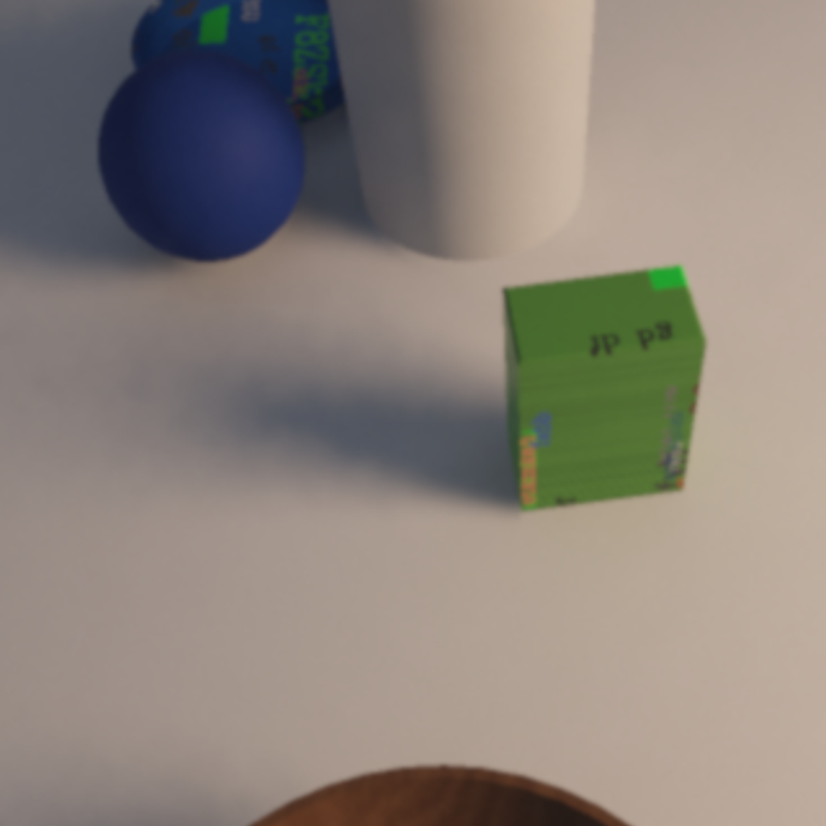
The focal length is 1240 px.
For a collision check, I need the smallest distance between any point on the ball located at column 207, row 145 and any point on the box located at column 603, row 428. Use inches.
3.5 inches
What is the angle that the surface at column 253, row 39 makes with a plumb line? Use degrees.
90 deg
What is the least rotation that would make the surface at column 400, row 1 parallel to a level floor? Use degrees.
89 deg
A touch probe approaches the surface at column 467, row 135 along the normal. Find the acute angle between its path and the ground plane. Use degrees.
1 deg
